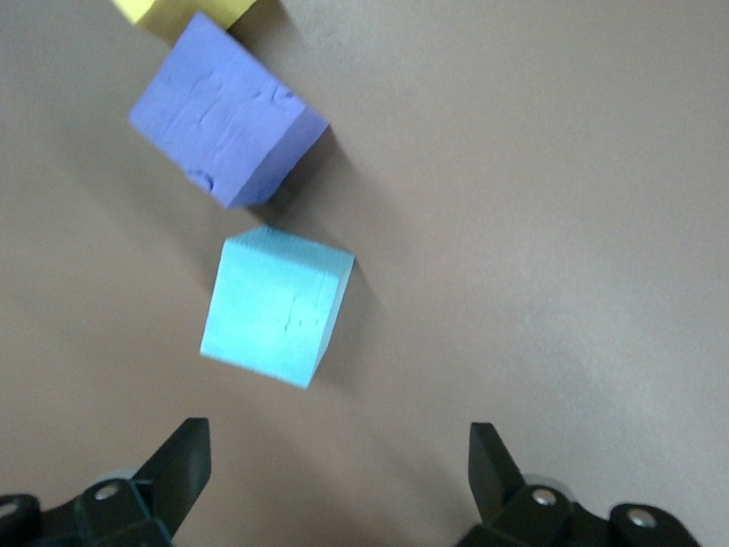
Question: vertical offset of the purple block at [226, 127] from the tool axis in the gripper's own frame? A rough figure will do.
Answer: The gripper's vertical error to the purple block at [226, 127], expressed in its own frame, is 128 mm up.

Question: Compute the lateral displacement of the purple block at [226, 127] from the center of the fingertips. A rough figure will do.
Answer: Just about 55 mm left.

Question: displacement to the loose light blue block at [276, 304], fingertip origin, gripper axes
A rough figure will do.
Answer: 35 mm left, 44 mm up and 57 mm forward in the hand's frame.

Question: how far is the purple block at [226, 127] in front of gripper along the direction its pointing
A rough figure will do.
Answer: The purple block at [226, 127]: 48 mm.

